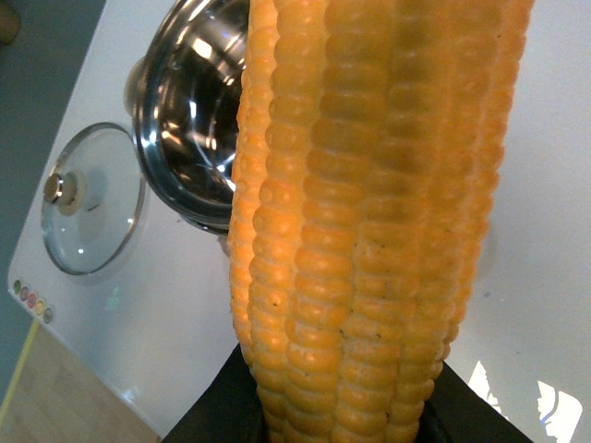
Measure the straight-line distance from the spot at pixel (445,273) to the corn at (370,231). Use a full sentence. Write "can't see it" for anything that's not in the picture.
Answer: Between the spot at pixel (445,273) and the corn at (370,231), the distance is 15 millimeters.
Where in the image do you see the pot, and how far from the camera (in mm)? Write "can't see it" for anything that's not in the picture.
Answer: (185,112), 371 millimeters
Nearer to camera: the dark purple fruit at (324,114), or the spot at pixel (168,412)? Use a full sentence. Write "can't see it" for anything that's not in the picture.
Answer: can't see it
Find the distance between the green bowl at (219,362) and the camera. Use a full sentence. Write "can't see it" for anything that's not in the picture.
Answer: can't see it
